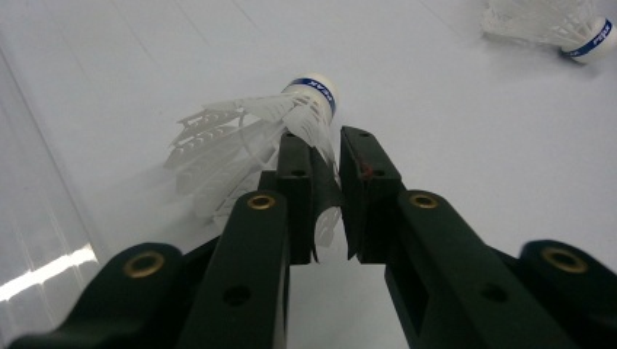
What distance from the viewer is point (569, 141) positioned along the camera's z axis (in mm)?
186

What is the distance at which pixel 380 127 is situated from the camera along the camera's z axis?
6.56 inches

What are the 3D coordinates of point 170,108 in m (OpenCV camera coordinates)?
(-0.066, -0.032, 0.150)

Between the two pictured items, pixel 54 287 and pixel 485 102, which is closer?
pixel 54 287

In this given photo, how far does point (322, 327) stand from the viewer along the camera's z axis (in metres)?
0.12

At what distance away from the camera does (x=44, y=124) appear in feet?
0.45

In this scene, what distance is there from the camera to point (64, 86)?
0.15 metres

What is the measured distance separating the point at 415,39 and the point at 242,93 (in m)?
0.12

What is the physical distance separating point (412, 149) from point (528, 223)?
0.07m

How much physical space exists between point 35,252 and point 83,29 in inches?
4.57

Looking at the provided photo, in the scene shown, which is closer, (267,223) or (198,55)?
(267,223)

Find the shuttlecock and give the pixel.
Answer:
(255, 134)

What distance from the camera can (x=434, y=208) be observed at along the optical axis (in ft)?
0.25

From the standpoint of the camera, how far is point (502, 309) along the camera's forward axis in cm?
5.0

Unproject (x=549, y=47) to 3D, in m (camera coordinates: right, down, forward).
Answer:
(0.173, -0.092, 0.225)

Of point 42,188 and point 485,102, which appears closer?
point 42,188

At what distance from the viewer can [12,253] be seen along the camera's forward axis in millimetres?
112
